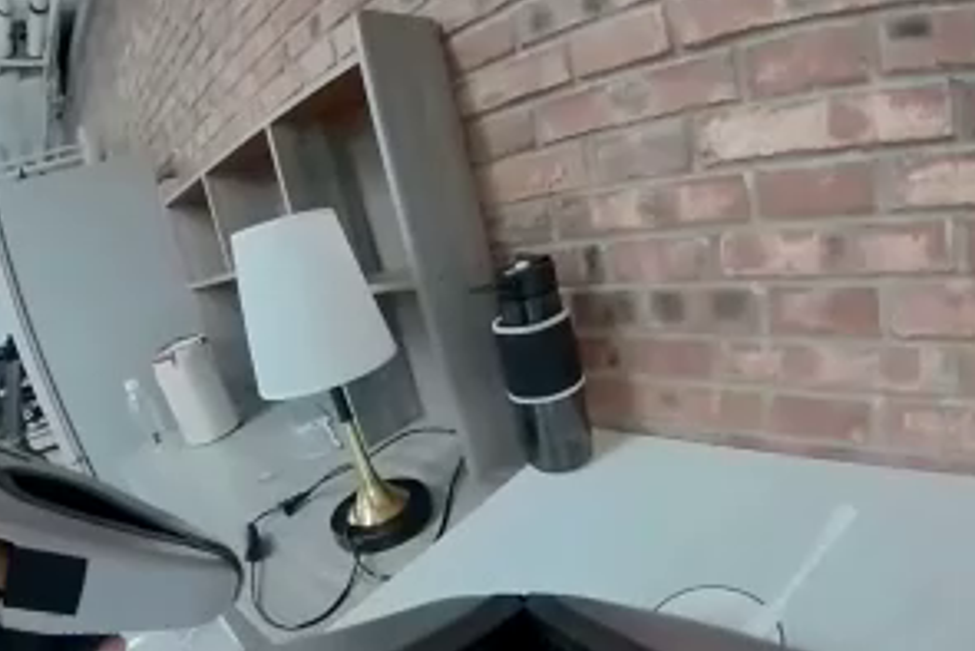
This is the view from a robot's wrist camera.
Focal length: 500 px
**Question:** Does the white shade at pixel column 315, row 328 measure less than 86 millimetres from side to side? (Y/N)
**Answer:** N

